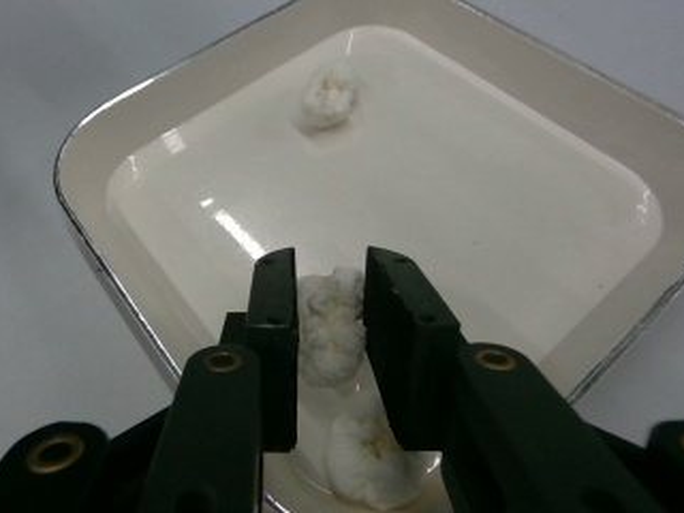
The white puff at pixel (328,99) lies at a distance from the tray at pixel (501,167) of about 5.9 centimeters.
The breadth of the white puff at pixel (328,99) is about 1.7 centimeters.
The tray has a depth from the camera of 14.6 centimeters.
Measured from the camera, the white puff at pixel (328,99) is 15.3 centimeters away.
